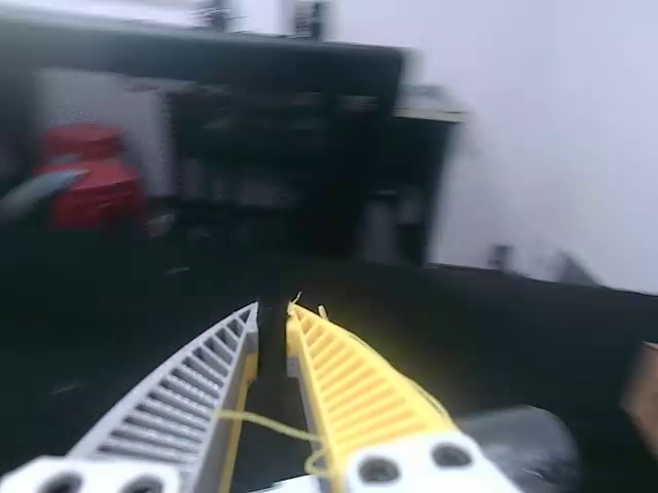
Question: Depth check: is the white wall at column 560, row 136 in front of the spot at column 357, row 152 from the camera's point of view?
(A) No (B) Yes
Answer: (A) No

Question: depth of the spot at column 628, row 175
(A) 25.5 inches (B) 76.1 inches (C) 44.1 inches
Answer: (C) 44.1 inches

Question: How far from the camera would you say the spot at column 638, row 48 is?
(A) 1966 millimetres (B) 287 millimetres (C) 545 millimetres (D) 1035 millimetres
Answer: (D) 1035 millimetres

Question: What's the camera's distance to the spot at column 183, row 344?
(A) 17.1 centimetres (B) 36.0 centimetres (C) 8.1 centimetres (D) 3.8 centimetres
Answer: (B) 36.0 centimetres

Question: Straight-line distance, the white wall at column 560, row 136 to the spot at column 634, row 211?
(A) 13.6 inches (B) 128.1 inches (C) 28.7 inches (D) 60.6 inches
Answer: (A) 13.6 inches

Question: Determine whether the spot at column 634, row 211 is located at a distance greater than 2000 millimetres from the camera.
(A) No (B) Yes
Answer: (A) No

